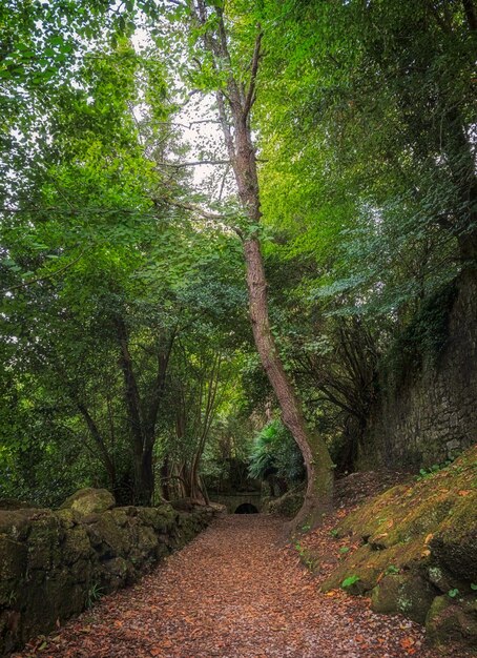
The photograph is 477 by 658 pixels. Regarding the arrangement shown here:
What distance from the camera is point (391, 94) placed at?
17.3 feet

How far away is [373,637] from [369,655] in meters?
0.22

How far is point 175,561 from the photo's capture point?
22.0ft

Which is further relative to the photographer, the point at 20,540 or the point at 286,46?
the point at 286,46

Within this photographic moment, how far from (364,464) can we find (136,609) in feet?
25.3

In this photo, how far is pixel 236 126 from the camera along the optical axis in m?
8.70

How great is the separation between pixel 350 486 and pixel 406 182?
580 cm

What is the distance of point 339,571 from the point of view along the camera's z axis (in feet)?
14.1

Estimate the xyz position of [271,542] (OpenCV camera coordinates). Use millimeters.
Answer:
(669, 4319, 7773)

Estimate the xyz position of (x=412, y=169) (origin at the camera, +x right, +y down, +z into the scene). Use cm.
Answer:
(274, -251, 606)

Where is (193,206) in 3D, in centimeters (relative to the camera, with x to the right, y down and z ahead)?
(-74, -202, 634)

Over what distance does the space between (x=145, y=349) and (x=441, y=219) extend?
21.3 feet

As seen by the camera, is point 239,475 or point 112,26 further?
point 239,475

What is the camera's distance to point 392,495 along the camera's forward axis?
5.35 m

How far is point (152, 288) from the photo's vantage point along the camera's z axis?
7.39 meters

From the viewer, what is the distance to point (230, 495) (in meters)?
19.8

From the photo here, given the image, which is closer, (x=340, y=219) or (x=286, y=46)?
(x=286, y=46)

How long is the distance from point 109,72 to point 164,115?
983 millimetres

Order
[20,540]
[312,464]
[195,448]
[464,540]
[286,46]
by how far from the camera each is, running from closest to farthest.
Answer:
[464,540], [20,540], [286,46], [312,464], [195,448]

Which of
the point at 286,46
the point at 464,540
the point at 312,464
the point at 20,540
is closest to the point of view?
the point at 464,540

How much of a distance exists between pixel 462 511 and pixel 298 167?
7.24 m

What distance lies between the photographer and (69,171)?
468 cm

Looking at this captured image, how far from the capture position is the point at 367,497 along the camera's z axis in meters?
6.88
